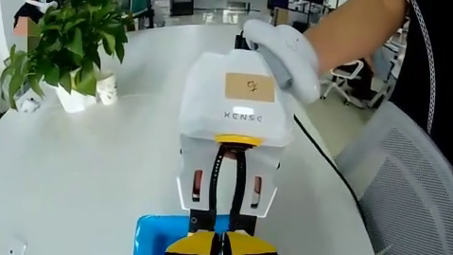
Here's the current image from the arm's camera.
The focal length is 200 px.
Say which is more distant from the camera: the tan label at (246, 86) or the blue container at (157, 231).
the blue container
